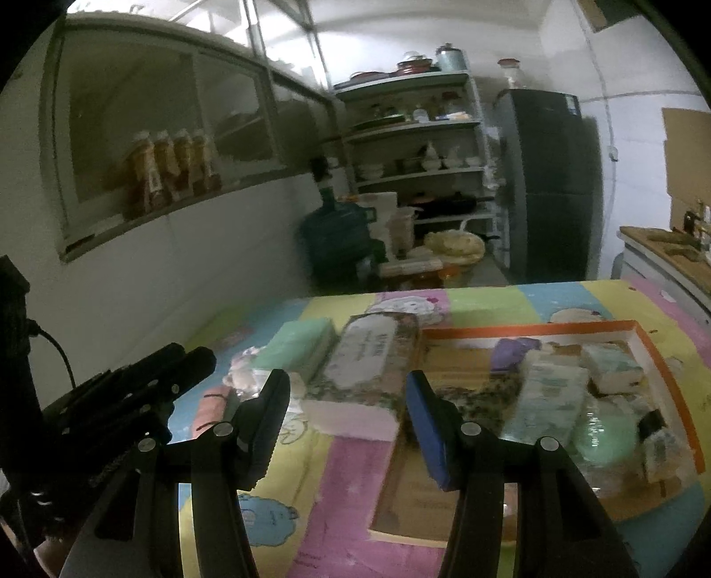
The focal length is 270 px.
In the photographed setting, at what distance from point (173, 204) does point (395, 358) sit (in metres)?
0.544

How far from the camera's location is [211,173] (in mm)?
575

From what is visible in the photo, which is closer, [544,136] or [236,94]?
[236,94]

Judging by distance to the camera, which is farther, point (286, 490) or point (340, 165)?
point (340, 165)

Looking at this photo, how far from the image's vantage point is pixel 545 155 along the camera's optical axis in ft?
4.021

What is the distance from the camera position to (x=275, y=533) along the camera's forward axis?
0.156 m

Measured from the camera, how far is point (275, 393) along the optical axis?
0.100 metres

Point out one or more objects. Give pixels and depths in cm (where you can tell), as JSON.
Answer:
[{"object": "patchwork cartoon-print table cover", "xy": [489, 298], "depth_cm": 39.1}, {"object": "long floral-print wrapped tissue pack", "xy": [369, 356], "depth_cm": 24.8}, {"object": "shallow orange-rimmed cardboard tray", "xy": [525, 330], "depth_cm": 26.2}, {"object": "dark band", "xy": [213, 395]}, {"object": "mint-green rectangular box", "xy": [298, 345], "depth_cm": 27.4}, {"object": "pale blue-white plastic-wrapped tissue pack", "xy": [551, 398], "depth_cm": 15.1}]

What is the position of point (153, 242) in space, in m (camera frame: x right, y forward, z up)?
(-0.386, 0.427, 0.120)

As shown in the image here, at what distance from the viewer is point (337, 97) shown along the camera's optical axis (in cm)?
159.8

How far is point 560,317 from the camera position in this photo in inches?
11.85

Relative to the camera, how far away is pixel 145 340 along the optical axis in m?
0.400

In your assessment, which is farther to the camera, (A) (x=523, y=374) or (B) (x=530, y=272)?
(B) (x=530, y=272)

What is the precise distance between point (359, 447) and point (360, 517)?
7.0 cm

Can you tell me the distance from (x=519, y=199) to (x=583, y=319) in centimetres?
168.0

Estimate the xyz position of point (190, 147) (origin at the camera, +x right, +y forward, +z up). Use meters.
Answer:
(-0.381, 0.493, 0.372)

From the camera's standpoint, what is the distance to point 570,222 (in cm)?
139.9

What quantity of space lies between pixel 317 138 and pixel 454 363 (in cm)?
179.4
